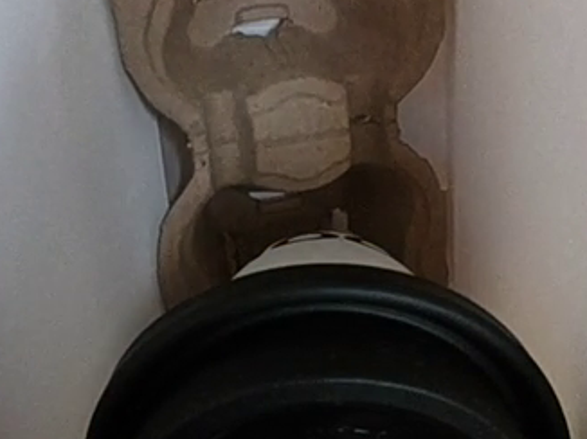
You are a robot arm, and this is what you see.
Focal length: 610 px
depth from camera for the point at (366, 394)
[1] 78 millimeters
[2] 119 millimeters
[3] 51 millimeters
[1] 78 millimeters
Taking depth into account, what's the distance between the point at (348, 400) and the point at (535, 382)?
[1] 16 millimeters
[2] 35 millimeters
[3] 7 millimeters
[4] 75 millimeters
[2] 35 millimeters
Camera distance of the point at (535, 382)?
[1] 91 millimeters
[2] 44 millimeters
[3] 189 millimeters
[4] 390 millimeters
[1] 91 millimeters
Camera distance of the point at (389, 283)?
[1] 91 millimeters
[2] 127 millimeters
[1] 91 millimeters
Camera distance of the point at (420, 434)?
[1] 79 millimeters
[2] 117 millimeters
[1] 79 millimeters
